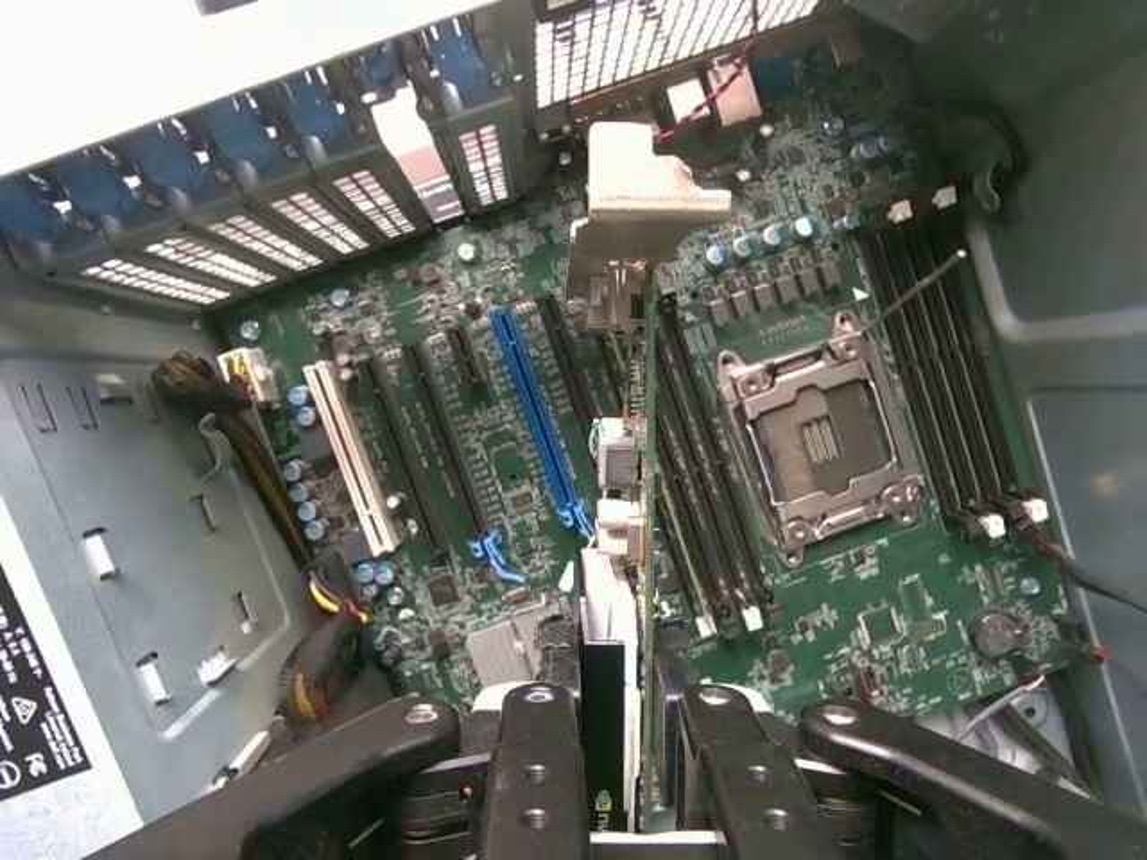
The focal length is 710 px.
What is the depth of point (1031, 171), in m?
0.269
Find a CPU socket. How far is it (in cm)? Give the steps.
Pixel: (818, 434)
Endpoints: (792, 353), (850, 526)
Span in the image = √((850 − 792)² + (526 − 353)²) = 182 px
True span ≈ 8.2 cm
Depth = focal length × true span / span in the image = 710 × 8.2 / 182 = 32.0 cm
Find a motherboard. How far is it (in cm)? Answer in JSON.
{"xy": [830, 563], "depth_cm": 32.1}
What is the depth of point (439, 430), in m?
0.302
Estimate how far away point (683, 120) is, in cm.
27.5
